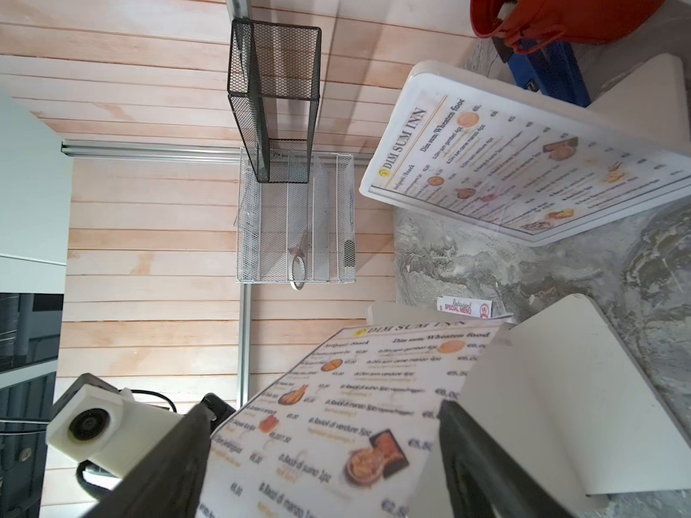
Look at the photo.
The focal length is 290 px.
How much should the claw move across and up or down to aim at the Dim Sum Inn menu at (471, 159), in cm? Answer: right by 11.7 / up by 4.7
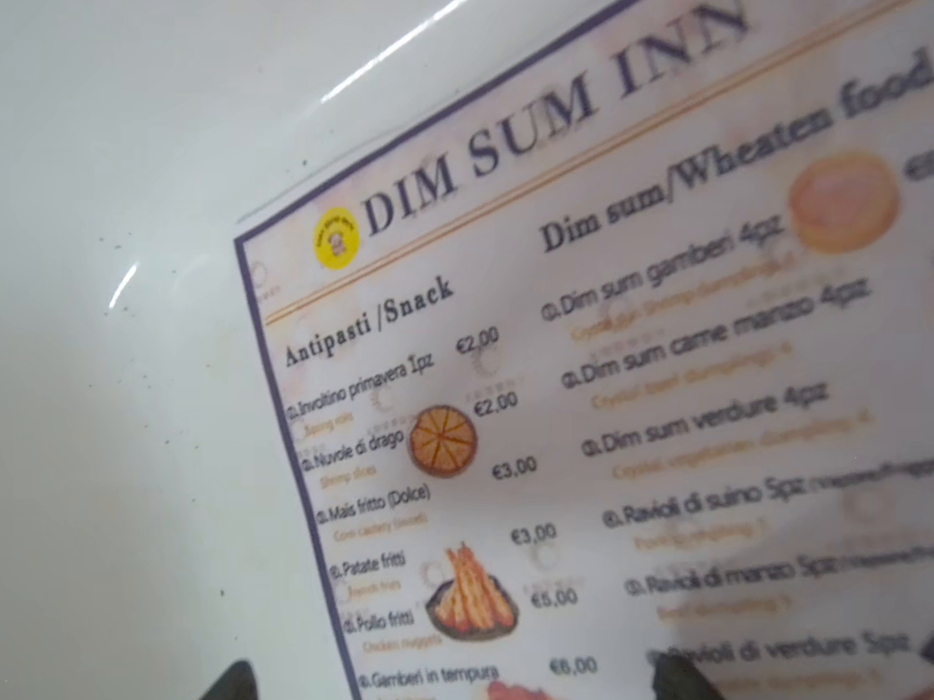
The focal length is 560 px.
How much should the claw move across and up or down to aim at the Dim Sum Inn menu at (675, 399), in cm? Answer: right by 3.6 / up by 4.1
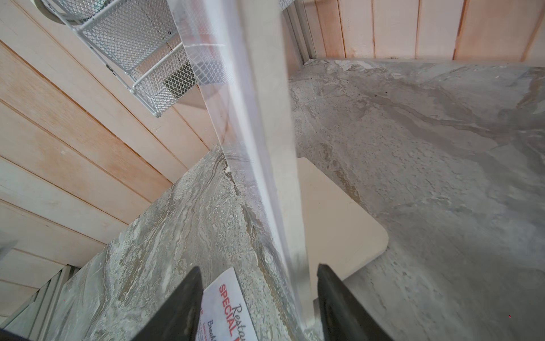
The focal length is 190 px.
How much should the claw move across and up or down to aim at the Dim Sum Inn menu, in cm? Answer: left by 3.8 / down by 12.7
